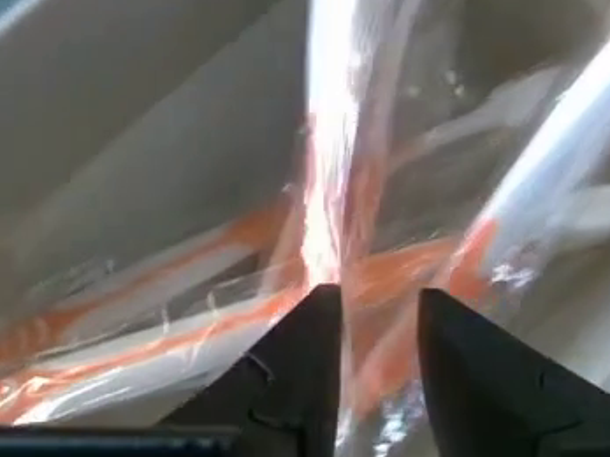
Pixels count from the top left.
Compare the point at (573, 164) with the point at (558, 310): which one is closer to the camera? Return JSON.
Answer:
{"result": "point at (573, 164)"}
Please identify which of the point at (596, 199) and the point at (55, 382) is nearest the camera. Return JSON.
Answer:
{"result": "point at (55, 382)"}
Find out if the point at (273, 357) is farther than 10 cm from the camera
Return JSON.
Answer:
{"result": false}
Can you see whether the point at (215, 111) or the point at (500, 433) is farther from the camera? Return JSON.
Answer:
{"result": "point at (215, 111)"}
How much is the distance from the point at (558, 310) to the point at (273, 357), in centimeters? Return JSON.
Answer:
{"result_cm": 10.5}
